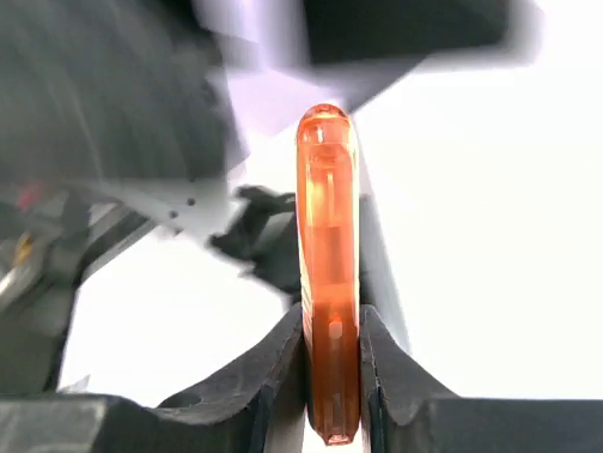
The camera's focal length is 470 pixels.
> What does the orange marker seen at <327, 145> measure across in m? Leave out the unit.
0.013
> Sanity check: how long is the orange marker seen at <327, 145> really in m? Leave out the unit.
0.078
